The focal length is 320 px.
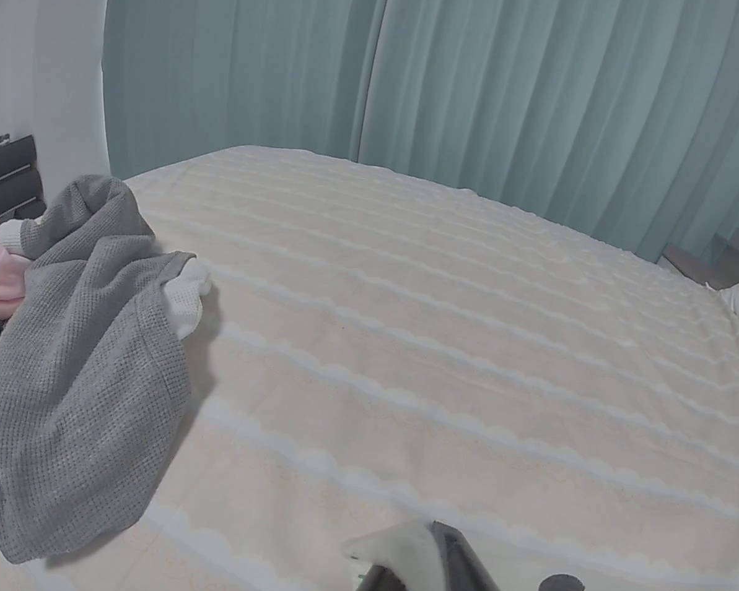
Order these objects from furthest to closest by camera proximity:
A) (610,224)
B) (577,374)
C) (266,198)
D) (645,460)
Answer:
(610,224), (266,198), (577,374), (645,460)

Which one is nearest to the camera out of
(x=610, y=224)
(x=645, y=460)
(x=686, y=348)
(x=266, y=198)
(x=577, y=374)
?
(x=645, y=460)

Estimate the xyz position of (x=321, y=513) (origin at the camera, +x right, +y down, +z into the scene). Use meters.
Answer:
(-0.032, 0.122, 0.158)

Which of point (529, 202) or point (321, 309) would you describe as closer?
point (321, 309)

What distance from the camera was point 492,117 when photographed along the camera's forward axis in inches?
40.99

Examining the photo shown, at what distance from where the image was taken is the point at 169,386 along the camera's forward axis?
18.6 cm

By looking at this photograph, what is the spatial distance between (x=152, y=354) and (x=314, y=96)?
4.285 feet

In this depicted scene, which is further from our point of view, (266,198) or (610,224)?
(610,224)

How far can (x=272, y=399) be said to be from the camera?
8.95 inches

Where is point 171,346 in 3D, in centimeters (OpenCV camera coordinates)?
(-13.1, 2.9, 19.7)

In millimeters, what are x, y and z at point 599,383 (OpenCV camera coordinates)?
(238, 84, 272)

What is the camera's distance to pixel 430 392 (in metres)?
0.25

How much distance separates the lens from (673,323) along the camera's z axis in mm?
435

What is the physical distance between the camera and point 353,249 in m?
0.46

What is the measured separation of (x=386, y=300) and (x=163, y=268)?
0.749 feet

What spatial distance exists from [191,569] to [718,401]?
587 millimetres

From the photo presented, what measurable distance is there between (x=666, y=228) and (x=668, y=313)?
867 mm

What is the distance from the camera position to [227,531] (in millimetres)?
143

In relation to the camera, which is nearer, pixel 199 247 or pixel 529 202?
pixel 199 247

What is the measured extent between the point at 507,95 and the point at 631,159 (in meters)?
0.50

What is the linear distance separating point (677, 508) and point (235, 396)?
36.8cm

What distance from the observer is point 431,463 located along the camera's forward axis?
0.19 m

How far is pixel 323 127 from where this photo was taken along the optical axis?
125.4cm
